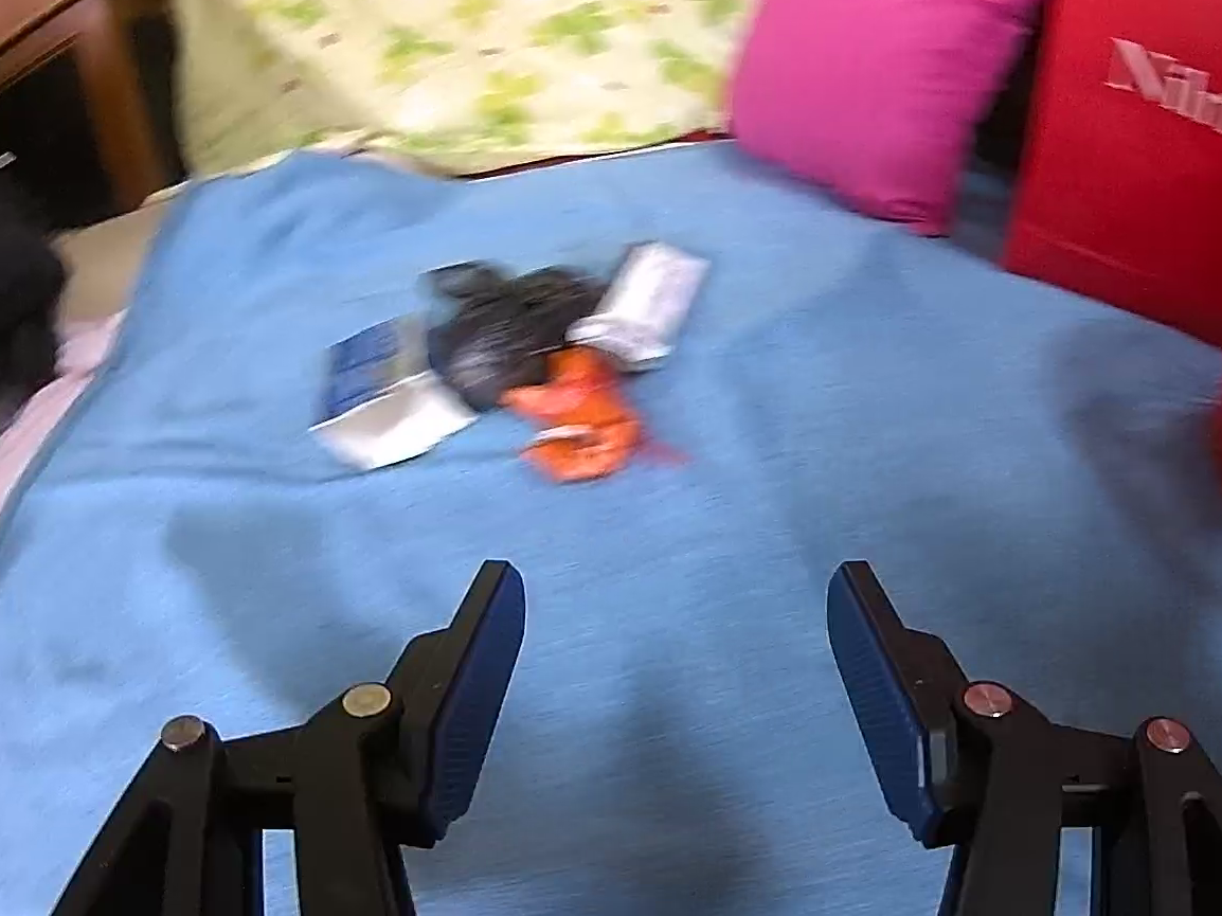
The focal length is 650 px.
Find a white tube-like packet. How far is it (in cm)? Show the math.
Position in the image: (647, 302)
Edge pixels: (608, 285), (683, 327)
Apparent span = sqrt((683 - 608)^2 + (327 - 285)^2) = 86 px
Actual span ≈ 4.7 cm
Distance = focal length * actual span / apparent span = 650 * 4.7 / 86 = 35.5 cm
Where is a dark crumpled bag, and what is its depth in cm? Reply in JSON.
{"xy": [509, 328], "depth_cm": 30.3}
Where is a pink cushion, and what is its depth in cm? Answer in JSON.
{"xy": [883, 42], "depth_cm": 45.5}
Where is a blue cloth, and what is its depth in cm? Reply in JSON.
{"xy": [777, 530], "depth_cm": 25.5}
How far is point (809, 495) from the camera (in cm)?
27.0
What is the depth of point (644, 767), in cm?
18.2
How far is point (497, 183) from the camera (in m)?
0.67
